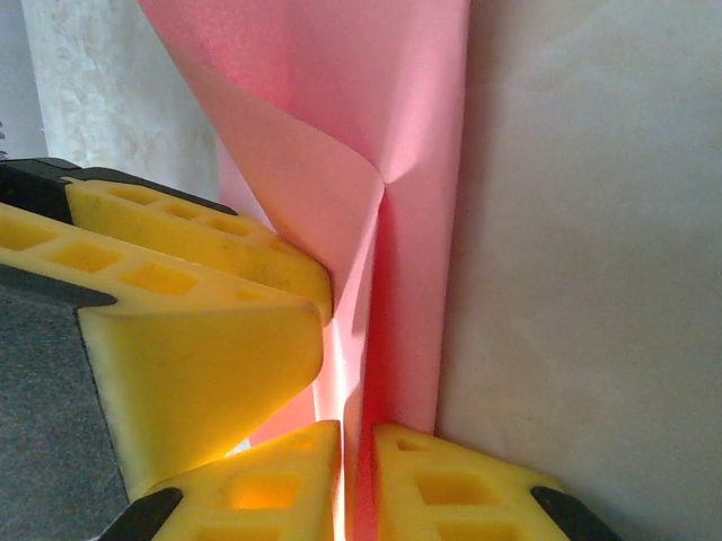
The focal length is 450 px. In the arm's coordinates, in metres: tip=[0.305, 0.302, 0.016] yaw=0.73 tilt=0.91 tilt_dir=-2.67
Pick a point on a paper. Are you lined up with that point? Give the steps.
Paper: at (332, 100)
Where the gripper would land if it went straight down: (364, 442)
Gap right in the image ≈ -0.017 m
Gap up in the image ≈ 0.070 m
Image right, in the arm's axes = (cos(yaw), sin(yaw)) = (cos(0.73), sin(0.73)) = (0.745, 0.667)
Image up, in the arm's axes = (-sin(yaw), cos(yaw)) = (-0.667, 0.745)
Move = gap right × image right + gap up × image up = -0.017 × (0.745, 0.667) + 0.070 × (-0.667, 0.745) = (-0.059, 0.041) m
Goal = tip + move = (0.305, 0.302) + (-0.059, 0.041) = (0.246, 0.343) m
Length of the move = √((-0.059)² + 0.041²) = 0.072 m
Lined up (within 0.02 m)? 0.072 ≥ 0.02, so no
